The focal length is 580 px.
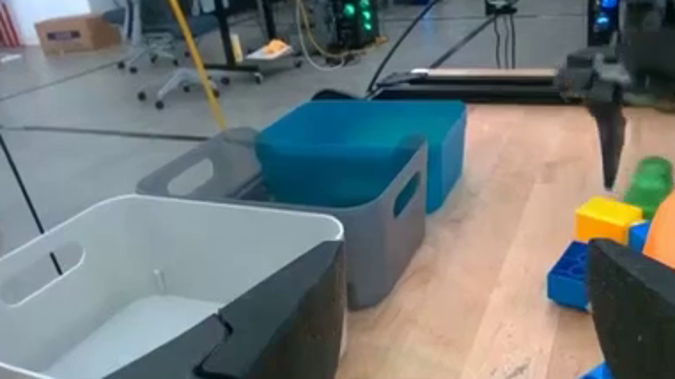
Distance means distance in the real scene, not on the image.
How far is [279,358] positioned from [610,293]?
0.055 metres

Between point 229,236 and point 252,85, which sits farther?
point 252,85

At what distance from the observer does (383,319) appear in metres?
0.384

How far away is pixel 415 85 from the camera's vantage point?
0.822 m

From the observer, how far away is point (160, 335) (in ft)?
1.328

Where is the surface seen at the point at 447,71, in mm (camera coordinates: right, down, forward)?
(169, -180, 859)

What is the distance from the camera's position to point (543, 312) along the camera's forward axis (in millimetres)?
361

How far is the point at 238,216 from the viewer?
0.382 m

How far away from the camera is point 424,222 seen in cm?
46.2

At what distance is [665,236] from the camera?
267mm

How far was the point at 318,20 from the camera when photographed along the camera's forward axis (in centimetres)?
485.9

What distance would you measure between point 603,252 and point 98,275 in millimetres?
385

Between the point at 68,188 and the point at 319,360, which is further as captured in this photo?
the point at 68,188

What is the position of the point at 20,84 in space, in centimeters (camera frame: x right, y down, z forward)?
(-279.3, -94.8, 541.1)

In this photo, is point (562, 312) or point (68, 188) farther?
point (68, 188)

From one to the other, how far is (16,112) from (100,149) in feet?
5.021

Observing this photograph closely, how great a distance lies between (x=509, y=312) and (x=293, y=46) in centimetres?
463.5
